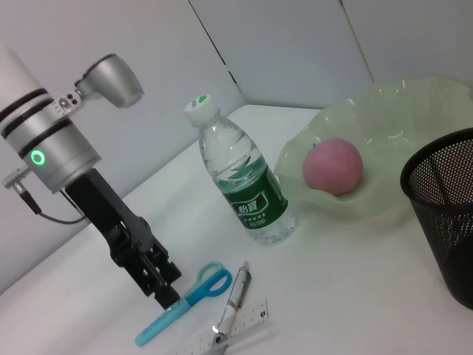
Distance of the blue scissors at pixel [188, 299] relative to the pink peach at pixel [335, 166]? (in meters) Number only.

0.216

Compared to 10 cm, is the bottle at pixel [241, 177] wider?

no

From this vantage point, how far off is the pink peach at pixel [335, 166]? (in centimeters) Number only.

48.1

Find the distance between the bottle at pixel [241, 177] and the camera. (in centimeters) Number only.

46.3

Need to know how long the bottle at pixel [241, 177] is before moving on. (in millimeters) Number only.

182

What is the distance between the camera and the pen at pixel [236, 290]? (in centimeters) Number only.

45.8

